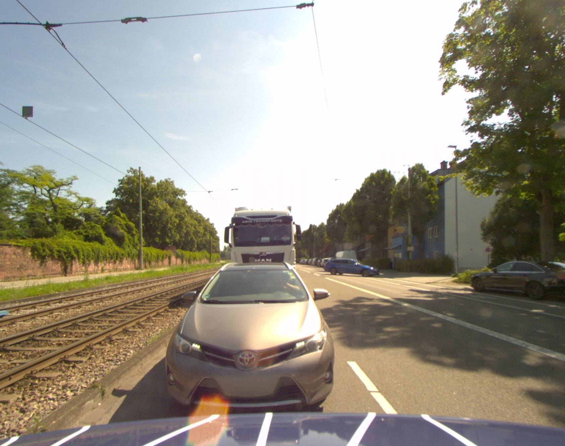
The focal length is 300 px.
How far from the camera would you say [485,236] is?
74.0 feet

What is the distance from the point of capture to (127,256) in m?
30.5

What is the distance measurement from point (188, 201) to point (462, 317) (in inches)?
2467

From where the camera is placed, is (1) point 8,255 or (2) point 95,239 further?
(2) point 95,239

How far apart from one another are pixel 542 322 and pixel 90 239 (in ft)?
96.3

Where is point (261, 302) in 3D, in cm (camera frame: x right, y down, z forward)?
(-34, 125, 462)

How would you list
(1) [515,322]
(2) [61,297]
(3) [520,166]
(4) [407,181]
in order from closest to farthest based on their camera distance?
(1) [515,322], (2) [61,297], (3) [520,166], (4) [407,181]

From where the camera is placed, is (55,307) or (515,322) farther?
(55,307)

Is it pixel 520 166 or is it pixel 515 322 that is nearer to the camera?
pixel 515 322

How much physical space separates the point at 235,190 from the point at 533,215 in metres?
18.3

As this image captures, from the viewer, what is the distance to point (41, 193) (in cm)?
3832

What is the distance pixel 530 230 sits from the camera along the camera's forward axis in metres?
19.5

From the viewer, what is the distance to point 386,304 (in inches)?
397

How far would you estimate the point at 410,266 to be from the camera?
31.0 meters

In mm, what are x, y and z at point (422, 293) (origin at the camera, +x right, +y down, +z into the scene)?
(6166, 3189, 13500)

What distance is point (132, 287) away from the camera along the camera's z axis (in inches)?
640

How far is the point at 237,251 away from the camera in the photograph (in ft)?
36.8

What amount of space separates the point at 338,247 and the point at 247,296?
234 ft

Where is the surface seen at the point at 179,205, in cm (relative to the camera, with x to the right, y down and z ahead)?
(-2109, -336, 6178)

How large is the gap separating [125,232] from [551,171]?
3303 cm

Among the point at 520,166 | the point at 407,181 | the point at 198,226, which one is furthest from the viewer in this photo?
the point at 198,226

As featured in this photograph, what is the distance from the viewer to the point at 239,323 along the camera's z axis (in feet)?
10.6

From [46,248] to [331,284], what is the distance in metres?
18.0
